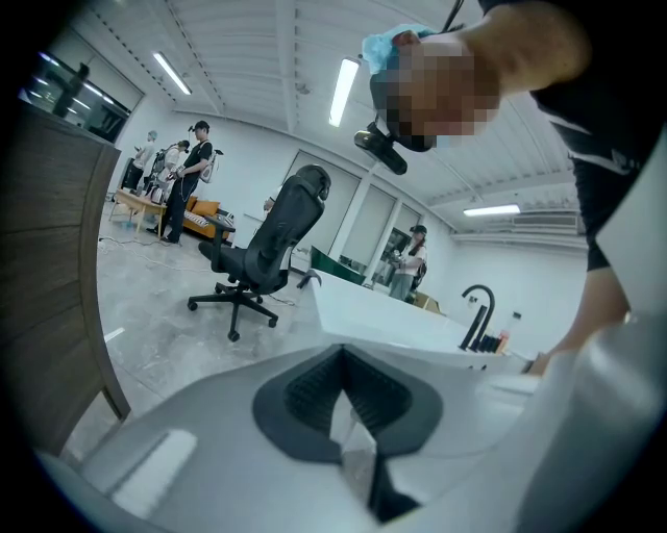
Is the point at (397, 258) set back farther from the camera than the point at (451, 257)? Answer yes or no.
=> No
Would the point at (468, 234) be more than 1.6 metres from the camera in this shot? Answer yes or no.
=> Yes
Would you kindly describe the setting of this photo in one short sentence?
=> It is a bright indoor room with white walls and long ceiling lights.
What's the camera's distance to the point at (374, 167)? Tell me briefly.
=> 2.88 metres, roughly.
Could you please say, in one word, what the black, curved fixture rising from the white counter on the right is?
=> Faucet
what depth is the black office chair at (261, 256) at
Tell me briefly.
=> About 0.85 metres from the camera.
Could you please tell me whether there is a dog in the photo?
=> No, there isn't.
